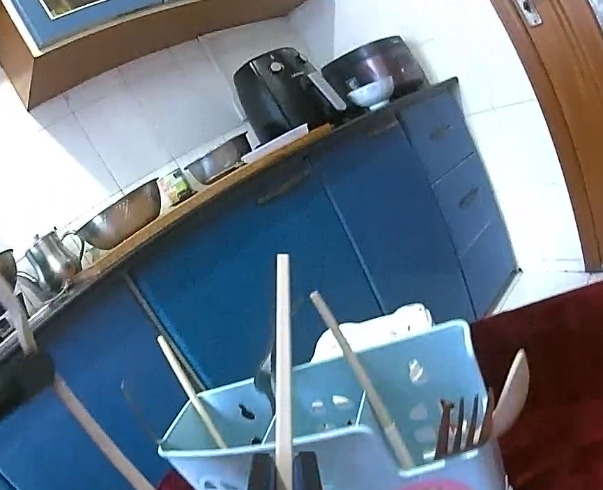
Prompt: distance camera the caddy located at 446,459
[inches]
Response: about 6.7 in

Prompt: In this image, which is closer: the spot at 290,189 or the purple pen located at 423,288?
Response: There isn't a purple pen in this view.

